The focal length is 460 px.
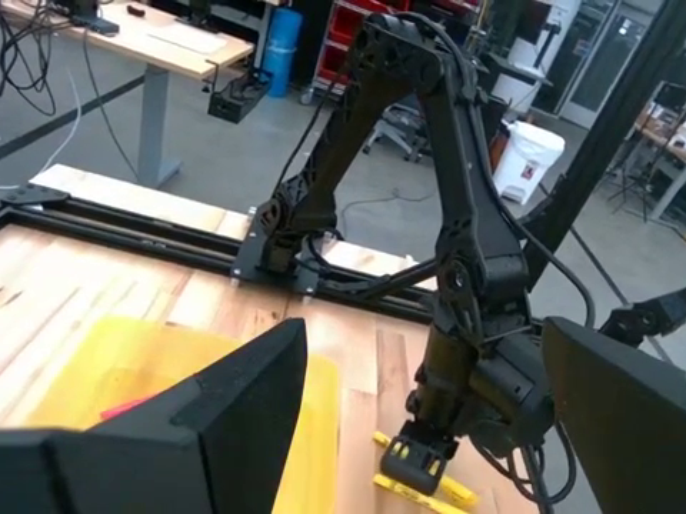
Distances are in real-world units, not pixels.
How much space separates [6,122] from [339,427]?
9.662ft

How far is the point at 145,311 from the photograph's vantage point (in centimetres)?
60.9

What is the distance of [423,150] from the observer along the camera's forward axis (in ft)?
13.678

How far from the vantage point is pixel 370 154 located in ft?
13.077

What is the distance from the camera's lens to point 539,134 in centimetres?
364.4

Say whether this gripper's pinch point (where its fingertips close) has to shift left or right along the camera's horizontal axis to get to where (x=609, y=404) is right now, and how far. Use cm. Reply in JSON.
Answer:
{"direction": "right", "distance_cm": 2.6}

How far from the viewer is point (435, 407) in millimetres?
439

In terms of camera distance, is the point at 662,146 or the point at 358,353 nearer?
the point at 358,353

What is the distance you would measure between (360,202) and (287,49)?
67.89 inches

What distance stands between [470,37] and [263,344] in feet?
14.484

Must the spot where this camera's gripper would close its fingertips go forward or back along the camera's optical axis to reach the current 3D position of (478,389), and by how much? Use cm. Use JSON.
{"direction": "forward", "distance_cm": 27.3}

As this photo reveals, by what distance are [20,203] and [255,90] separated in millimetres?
1789

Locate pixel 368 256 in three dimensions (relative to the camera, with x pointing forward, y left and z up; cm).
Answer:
(87.1, -4.9, 0.1)

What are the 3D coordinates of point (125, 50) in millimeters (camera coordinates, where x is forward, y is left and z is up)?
(1767, 790, 754)

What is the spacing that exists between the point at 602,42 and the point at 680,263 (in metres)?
2.589

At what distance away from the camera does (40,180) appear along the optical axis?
2.516 feet

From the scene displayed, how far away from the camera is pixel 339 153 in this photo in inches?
22.00

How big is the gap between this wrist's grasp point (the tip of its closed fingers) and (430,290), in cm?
71.2

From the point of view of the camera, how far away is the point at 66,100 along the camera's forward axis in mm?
3070

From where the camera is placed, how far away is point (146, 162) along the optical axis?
2392 millimetres

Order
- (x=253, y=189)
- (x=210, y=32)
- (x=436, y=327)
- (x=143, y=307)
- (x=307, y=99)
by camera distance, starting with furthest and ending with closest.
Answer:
(x=307, y=99) > (x=253, y=189) > (x=210, y=32) > (x=143, y=307) > (x=436, y=327)

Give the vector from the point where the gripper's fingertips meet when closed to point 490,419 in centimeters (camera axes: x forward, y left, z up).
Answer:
(28.6, -11.0, -12.3)

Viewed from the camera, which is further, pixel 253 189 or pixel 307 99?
pixel 307 99

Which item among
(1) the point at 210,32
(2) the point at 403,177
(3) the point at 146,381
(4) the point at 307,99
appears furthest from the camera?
(4) the point at 307,99

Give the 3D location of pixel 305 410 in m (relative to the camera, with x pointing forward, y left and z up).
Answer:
(0.543, 0.043, -0.179)

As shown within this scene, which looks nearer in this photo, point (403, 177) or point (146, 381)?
point (146, 381)

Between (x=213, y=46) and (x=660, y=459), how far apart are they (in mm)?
2363
